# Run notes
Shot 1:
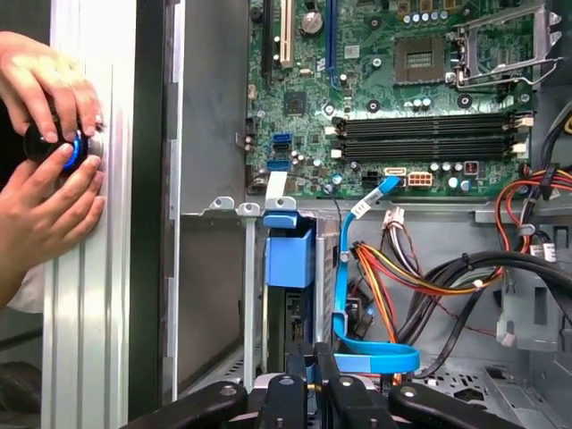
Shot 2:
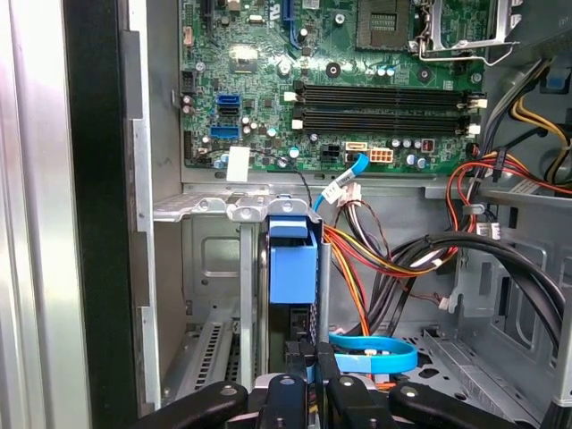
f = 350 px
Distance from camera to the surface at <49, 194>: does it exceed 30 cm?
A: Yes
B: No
B

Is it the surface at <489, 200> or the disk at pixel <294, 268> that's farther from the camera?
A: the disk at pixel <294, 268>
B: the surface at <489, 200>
B

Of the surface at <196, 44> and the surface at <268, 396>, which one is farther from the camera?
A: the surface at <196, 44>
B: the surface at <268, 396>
A

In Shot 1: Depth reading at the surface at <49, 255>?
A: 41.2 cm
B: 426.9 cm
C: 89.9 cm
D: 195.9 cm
A

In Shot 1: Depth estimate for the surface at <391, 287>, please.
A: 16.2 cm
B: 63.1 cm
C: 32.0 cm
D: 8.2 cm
C

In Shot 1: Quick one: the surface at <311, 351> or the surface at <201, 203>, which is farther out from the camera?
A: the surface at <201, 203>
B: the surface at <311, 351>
A

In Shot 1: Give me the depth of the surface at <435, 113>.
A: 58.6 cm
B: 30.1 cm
B

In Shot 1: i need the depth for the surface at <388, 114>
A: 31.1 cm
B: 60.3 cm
A

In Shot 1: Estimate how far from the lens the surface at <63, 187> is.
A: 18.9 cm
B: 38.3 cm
B

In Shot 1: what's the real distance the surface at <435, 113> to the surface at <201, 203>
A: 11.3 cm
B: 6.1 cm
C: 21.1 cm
C

